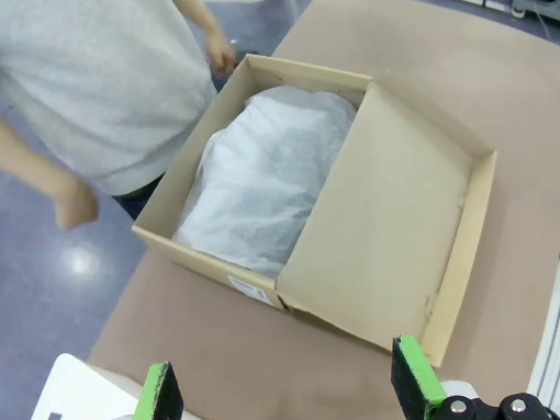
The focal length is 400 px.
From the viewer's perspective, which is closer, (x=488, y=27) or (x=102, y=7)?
(x=102, y=7)

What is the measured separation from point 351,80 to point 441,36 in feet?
1.08

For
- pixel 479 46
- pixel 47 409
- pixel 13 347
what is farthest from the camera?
pixel 13 347

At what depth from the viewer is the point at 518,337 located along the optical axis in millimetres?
456

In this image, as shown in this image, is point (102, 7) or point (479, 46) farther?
point (479, 46)

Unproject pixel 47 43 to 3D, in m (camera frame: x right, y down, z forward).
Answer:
(-0.348, -0.256, 0.494)

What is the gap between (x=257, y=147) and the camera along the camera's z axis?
0.56 meters

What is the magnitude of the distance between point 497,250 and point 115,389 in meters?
0.54

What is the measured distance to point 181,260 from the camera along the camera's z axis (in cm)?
54.4

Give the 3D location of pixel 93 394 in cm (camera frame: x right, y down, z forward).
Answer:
(-24.1, 23.5, 43.7)

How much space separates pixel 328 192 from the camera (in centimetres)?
46.9

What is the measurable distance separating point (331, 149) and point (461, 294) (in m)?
0.27

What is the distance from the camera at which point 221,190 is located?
52.2cm

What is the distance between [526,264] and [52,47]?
774mm

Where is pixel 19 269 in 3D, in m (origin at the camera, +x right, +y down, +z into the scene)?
(-1.447, 0.312, 1.867)

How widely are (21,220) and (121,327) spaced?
194.4 centimetres

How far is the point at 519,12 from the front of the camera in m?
1.92

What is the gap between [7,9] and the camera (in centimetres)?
42.2

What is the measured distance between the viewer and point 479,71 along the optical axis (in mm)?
672

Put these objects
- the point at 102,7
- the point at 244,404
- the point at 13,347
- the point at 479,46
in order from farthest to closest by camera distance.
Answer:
the point at 13,347, the point at 479,46, the point at 102,7, the point at 244,404

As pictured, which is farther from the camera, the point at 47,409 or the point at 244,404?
the point at 244,404

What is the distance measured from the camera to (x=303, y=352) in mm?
505

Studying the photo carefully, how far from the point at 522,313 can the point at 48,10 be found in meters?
0.80
